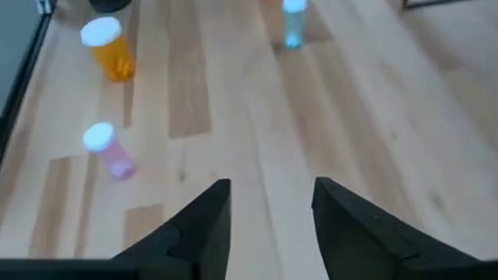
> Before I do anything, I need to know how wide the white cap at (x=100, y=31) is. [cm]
It's about 4.6 cm across.
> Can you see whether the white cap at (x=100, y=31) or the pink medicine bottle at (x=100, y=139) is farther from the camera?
My answer is the white cap.
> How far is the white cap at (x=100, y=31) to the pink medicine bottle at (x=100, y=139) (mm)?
They're about 153 mm apart.
